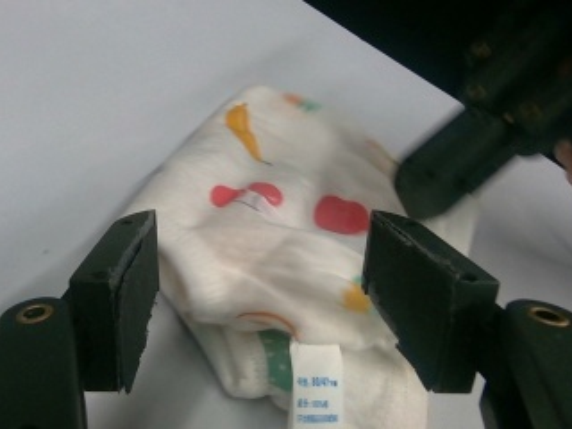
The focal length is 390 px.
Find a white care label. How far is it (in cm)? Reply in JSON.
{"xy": [315, 383], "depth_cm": 11.9}
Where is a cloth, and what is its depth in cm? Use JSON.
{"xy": [270, 242], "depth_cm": 13.1}
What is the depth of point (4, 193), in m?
0.142
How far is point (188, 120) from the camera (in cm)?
20.8
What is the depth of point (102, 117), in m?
0.186
